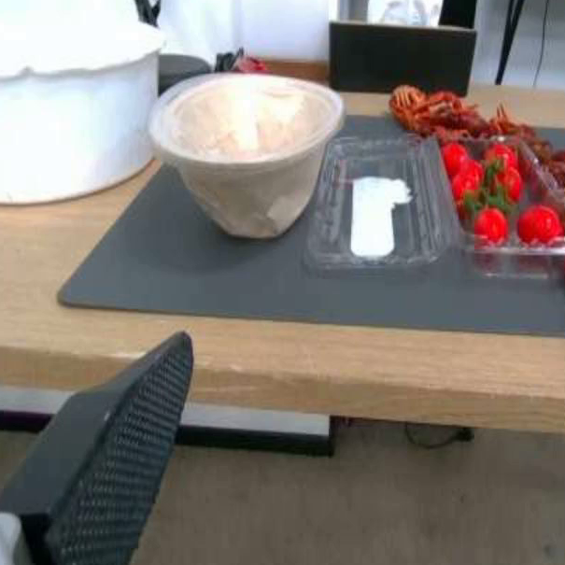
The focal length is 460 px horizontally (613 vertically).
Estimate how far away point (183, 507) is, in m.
1.086
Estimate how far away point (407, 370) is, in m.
0.260
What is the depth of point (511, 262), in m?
0.325
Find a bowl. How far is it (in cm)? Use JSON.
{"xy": [245, 138], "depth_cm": 43.3}
